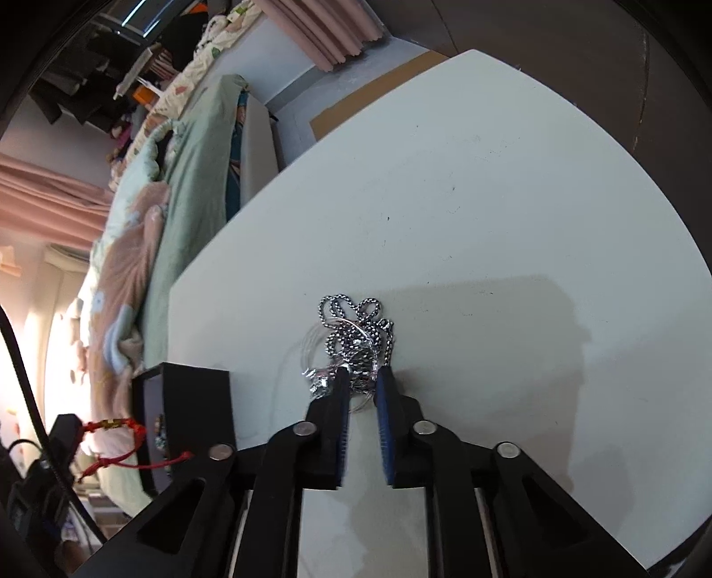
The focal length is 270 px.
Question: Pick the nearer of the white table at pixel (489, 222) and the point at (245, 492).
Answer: the point at (245, 492)

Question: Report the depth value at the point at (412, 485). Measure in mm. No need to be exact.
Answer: 66 mm

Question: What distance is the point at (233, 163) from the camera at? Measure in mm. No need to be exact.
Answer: 666 mm

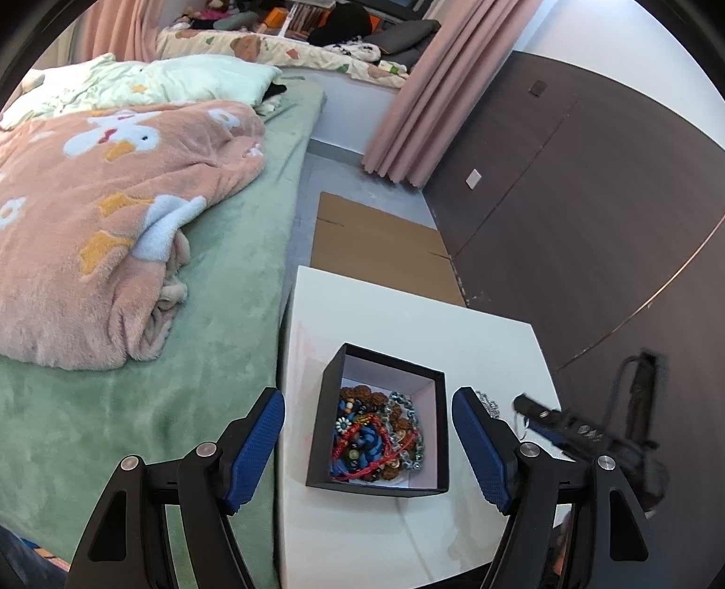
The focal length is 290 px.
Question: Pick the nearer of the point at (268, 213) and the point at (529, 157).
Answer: the point at (268, 213)

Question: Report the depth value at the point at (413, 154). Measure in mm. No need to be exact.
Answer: 1520 mm

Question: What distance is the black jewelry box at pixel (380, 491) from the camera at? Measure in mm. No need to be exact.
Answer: 185 mm

